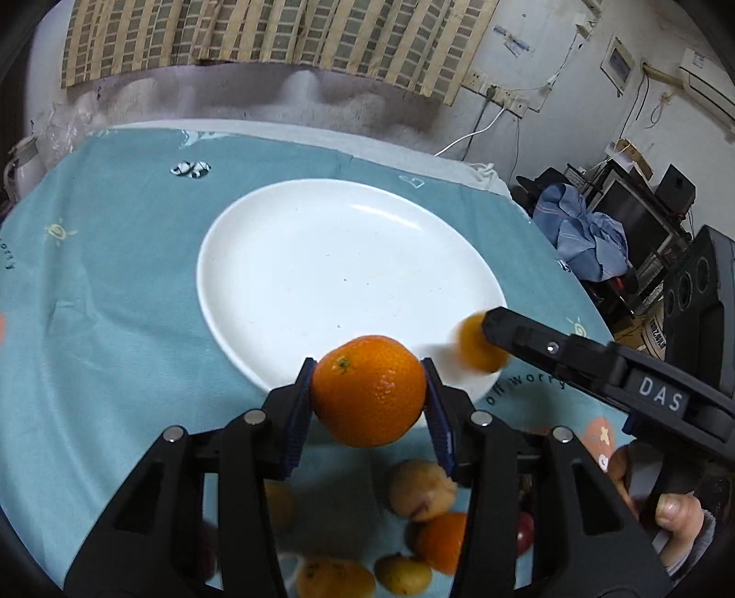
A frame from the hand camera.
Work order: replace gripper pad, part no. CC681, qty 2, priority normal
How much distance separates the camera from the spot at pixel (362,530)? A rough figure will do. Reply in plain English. About 117 mm from the camera.
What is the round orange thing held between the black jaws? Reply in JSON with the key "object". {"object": "orange"}
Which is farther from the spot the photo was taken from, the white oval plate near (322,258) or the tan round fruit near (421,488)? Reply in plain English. That's the white oval plate.
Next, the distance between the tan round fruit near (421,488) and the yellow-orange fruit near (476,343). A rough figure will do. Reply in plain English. The distance is about 85 mm.
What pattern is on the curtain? Dark checked stripes on tan
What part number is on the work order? The part number is CC681.
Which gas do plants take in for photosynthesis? Plants take in carbon dioxide for photosynthesis.
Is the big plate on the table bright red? No, the big plate is white.
